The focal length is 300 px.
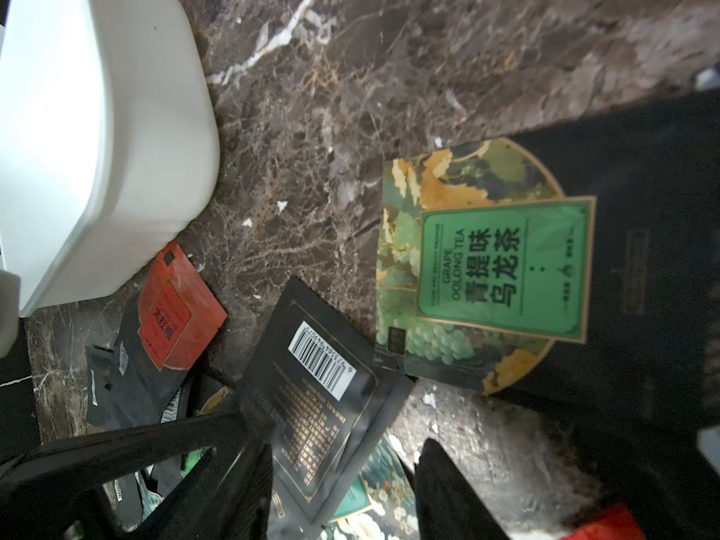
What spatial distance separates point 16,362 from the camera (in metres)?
0.480

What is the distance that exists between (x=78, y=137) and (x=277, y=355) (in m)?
0.275

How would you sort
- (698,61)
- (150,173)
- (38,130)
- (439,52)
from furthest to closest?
1. (38,130)
2. (150,173)
3. (439,52)
4. (698,61)

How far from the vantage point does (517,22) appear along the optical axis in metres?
0.102

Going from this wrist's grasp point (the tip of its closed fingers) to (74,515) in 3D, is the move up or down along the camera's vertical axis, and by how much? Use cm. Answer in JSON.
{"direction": "down", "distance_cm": 2.6}

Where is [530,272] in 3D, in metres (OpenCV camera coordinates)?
(0.052, 0.001, 0.098)

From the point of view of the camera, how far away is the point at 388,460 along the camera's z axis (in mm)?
133

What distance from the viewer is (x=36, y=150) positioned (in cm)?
25.0

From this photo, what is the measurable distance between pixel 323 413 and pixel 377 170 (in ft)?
0.359

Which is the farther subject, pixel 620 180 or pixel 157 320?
pixel 157 320

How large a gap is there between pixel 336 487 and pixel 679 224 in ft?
0.517

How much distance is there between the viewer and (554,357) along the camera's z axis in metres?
0.094

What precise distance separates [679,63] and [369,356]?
0.411 feet

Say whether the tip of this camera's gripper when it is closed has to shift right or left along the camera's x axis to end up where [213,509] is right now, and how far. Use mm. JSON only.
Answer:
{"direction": "left", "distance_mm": 25}

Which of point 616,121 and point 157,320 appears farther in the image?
point 157,320

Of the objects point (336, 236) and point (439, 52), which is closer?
point (439, 52)

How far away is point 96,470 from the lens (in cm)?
9.8

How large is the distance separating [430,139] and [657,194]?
6.6cm

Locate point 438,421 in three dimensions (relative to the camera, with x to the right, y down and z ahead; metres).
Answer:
(0.030, 0.056, 0.121)

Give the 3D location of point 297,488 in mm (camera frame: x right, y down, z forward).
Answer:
(-34, 108, 156)

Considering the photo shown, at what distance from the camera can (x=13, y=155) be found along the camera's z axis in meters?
0.245

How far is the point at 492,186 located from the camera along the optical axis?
103mm

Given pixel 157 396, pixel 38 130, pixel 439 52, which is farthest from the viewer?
pixel 38 130

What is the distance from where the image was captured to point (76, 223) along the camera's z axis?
0.444ft

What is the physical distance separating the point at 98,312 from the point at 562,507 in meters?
0.398

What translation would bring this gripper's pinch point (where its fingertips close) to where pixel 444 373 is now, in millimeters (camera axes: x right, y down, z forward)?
(36, -17, 18)

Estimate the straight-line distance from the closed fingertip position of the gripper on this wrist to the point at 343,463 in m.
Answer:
0.061
